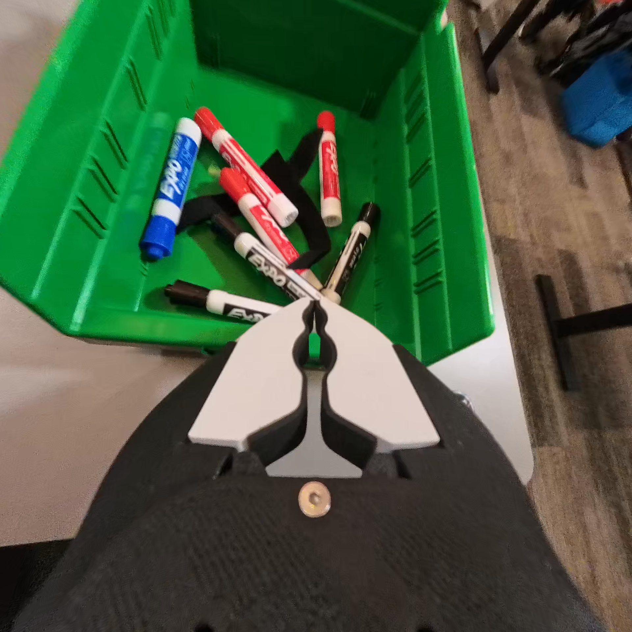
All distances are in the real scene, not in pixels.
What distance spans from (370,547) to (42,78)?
0.188 m

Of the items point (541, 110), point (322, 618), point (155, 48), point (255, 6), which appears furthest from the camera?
point (541, 110)

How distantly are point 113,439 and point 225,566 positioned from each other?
0.549ft

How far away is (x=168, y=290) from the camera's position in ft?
0.580

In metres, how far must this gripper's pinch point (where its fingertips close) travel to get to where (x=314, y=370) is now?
0.080

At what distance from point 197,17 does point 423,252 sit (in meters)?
0.276

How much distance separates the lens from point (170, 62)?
194 millimetres

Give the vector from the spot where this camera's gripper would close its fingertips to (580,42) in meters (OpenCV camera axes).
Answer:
(1.878, -1.932, 1.737)

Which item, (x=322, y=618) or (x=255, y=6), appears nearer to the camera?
(x=322, y=618)

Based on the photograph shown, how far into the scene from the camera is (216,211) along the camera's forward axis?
0.207m

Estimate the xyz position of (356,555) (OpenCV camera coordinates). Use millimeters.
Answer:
(7, 39, 44)

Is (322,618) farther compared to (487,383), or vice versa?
(487,383)

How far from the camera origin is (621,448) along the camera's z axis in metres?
1.219

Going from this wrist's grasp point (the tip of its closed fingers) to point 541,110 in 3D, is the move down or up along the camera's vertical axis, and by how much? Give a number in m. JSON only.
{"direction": "up", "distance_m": 1.410}

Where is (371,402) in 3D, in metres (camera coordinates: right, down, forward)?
(0.016, 0.025, 0.075)

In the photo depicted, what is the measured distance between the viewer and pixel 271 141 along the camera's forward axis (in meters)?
0.253

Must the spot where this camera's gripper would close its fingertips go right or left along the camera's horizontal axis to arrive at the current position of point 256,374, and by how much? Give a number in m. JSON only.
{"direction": "left", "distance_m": 0.018}

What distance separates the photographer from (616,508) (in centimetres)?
112.3

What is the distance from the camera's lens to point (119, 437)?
0.164 metres

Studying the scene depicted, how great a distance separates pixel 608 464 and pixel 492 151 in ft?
5.517

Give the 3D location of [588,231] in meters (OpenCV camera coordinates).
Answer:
(1.642, -0.511, 1.600)

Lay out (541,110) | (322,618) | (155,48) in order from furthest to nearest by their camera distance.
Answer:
(541,110) > (155,48) > (322,618)

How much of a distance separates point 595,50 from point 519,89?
0.645m

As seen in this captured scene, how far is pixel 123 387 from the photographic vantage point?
0.562ft

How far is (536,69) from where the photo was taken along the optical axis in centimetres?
195.8

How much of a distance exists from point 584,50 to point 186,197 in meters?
3.160

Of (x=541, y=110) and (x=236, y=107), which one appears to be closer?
(x=236, y=107)
